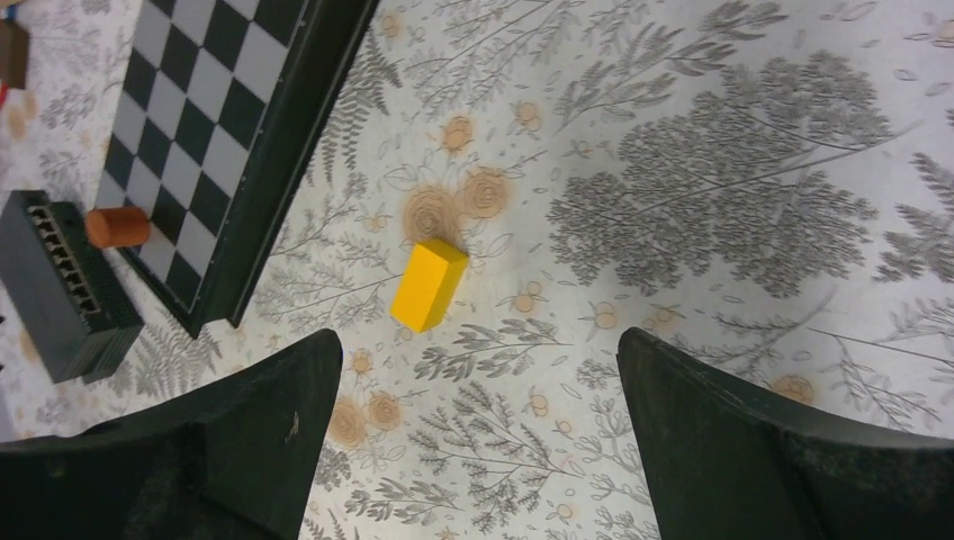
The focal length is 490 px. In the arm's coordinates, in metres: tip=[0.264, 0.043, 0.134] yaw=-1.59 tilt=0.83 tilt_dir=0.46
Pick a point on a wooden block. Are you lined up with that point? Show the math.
Wooden block: at (439, 263)
Going straight down, the gripper lands at: (591, 275)
Gap right in the image: about -0.081 m
Gap up in the image: about 0.004 m
Image right, in the arm's axes = (cos(yaw), sin(yaw)) = (cos(-1.59), sin(-1.59)) = (-0.019, -1.000)
Image up, in the arm's axes = (-sin(yaw), cos(yaw)) = (1.000, -0.019)
Move = gap right * image right + gap up * image up = -0.081 * (-0.019, -1.000) + 0.004 * (1.000, -0.019) = (0.006, 0.081) m
New position = tip + move = (0.264, 0.043) + (0.006, 0.081) = (0.270, 0.124) m
Length of the move = sqrt(0.006^2 + 0.081^2) = 0.081 m
Lined up (within 0.02 m)? 0.081 >= 0.02, so no
